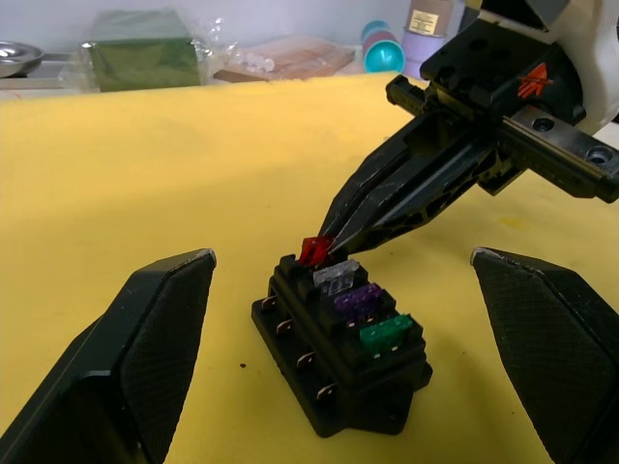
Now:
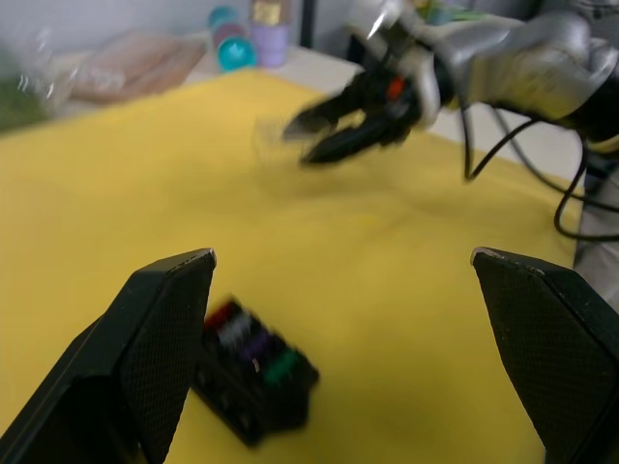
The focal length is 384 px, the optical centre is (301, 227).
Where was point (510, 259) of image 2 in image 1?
on the gripper
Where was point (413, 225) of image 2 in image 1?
[578, 239]
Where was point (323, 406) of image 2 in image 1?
[429, 411]
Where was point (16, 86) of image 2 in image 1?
[182, 50]
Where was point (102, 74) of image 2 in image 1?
[255, 58]
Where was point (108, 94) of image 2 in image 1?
[257, 74]
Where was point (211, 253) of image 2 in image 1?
on the gripper
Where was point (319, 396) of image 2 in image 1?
[425, 397]
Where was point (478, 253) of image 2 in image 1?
on the gripper
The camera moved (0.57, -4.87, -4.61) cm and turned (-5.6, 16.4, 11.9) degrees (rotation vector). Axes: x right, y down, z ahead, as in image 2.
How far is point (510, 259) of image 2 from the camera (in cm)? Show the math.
Match in image 1: it moves with the camera, so can't triangulate
Estimated depth ≈ 8.6 cm
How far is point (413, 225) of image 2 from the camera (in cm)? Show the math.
Match in image 1: (578, 239)
Lens distortion: too large to triangulate
Estimated depth ≈ 34.6 cm
